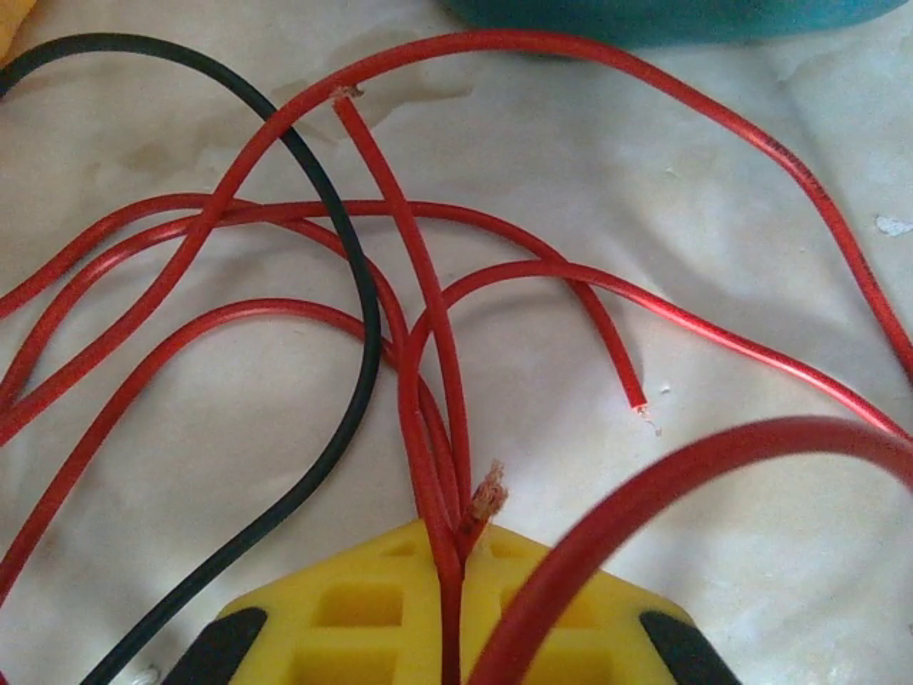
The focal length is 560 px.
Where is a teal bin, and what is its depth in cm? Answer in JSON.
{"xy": [674, 27], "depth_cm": 12.9}
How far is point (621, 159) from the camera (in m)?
0.130
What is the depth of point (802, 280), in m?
0.123
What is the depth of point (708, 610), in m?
0.099
